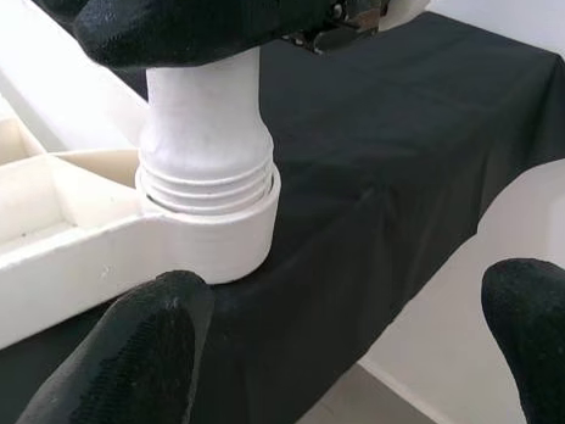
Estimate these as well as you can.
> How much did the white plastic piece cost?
I can't tell its price from the photo.
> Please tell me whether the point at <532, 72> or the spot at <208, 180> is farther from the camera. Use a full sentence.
Between the point at <532, 72> and the spot at <208, 180>, the greater distance from the camera belongs to the point at <532, 72>.
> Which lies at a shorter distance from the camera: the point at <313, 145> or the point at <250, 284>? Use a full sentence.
Comparing how far the point at <313, 145> and the point at <250, 284> are from the camera, the nearer is the point at <250, 284>.
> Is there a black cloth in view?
Yes, a black cloth covers the surface.
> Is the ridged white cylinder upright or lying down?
The ridged white cylinder is upright.
